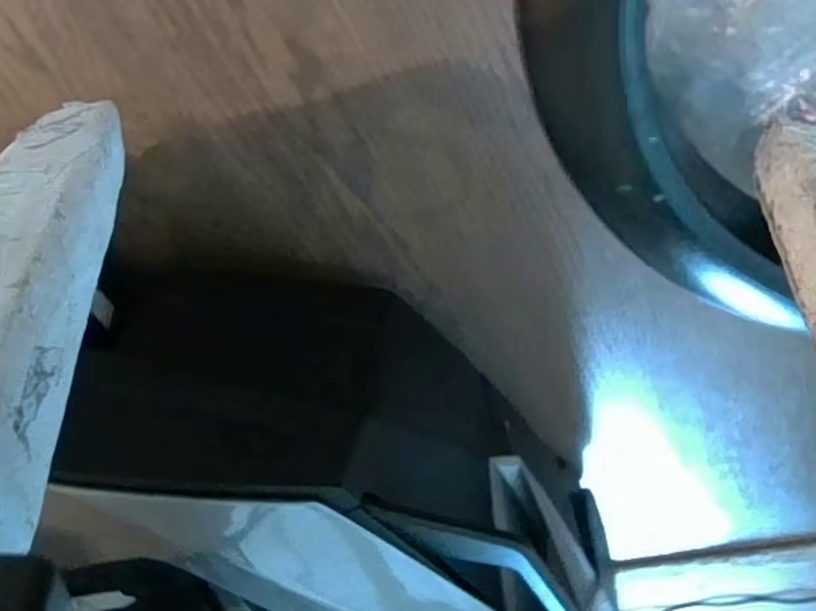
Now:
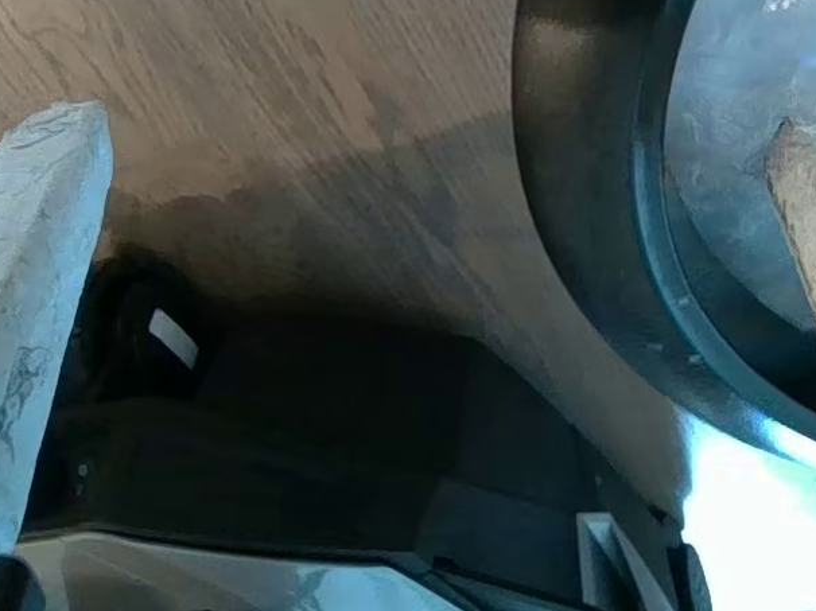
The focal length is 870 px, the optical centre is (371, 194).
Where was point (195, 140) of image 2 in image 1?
[113, 95]
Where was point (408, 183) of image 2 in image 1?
[327, 138]
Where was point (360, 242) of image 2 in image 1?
[278, 199]
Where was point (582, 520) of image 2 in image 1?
[493, 463]
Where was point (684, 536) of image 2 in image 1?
[582, 482]
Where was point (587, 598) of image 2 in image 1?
[501, 533]
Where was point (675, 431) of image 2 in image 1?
[577, 379]
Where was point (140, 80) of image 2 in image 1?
[57, 32]
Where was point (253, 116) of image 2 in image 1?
[174, 70]
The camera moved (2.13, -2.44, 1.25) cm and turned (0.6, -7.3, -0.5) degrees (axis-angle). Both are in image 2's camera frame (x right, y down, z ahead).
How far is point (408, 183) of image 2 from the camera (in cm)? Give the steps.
Same point in image 1: (327, 138)
Lens distortion: small
Corrected for the turn = (327, 138) rotated by (-0.6, 7.3, 0.5) degrees = (438, 147)
Disparity in y = 147 - 183 = -36 px
Pixels from centre = 147 - 194 = -47 px
Depth = (focal length × move down - pixels from centre × move ahead) / disparity = (870 × (-2.44) - (-47) × 1.25) / (-36) = (-2122.8 - (-58.75)) / (-36) = -2064.05 / (-36) = 57.3 cm
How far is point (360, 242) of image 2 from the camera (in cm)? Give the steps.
Same point in image 1: (278, 199)
Lens distortion: small
Corrected for the turn = (278, 199) rotated by (-0.6, 7.3, 0.5) degrees = (389, 208)
Disparity in y = 208 - 242 = -34 px
Pixels from centre = 208 - 194 = 14 px
Depth = (focal length × move down - pixels from centre × move ahead) / disparity = (870 × (-2.44) - 14 × 1.25) / (-34) = (-2122.8 - 17.5) / (-34) = -2140.3 / (-34) = 63.0 cm
